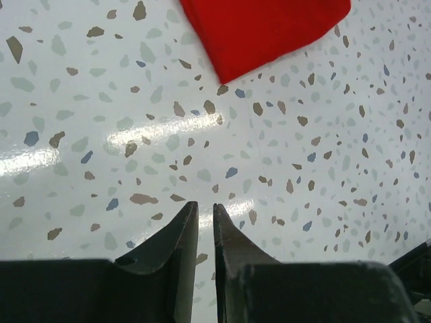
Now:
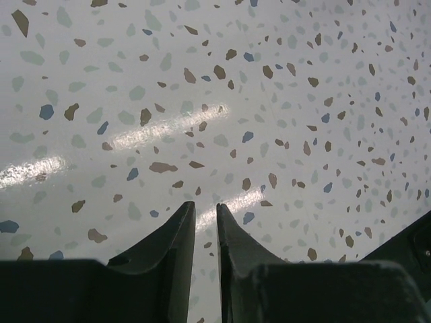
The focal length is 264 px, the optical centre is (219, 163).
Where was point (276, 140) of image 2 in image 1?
[260, 177]
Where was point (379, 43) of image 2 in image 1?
[371, 85]
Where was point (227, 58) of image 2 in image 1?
[218, 94]
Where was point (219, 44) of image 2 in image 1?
[212, 79]
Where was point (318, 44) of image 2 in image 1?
[311, 83]
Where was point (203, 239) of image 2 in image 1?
hidden
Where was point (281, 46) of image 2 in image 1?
[273, 84]
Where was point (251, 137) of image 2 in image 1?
[235, 173]
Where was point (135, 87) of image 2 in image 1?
[123, 118]
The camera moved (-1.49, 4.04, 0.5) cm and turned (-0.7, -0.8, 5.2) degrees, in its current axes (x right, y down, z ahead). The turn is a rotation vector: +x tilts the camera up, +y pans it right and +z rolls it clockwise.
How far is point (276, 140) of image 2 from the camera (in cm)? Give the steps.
Match in image 1: (260, 177)
Lens distortion: small
Corrected for the turn = (260, 177) rotated by (0.7, 0.8, -5.2) degrees = (265, 170)
Disparity in y = 170 - 140 = 30 px
Pixels from centre = 170 - 163 = 7 px
Depth = (focal length * move down - pixels from centre * move ahead) / disparity = (264 * 4.04 - 7 * 0.5) / 30 = (1066.56 - 3.5) / 30 = 1063.06 / 30 = 35.4 cm
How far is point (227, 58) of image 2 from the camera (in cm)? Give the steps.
Match in image 1: (218, 94)
Lens distortion: small
Corrected for the turn = (218, 94) rotated by (0.7, 0.8, -5.2) degrees = (215, 91)
Disparity in y = 91 - 58 = 33 px
Pixels from centre = 91 - 163 = -72 px
Depth = (focal length * move down - pixels from centre * move ahead) / disparity = (264 * 4.04 - (-72) * 0.5) / 33 = (1066.56 - (-36)) / 33 = 1102.56 / 33 = 33.4 cm
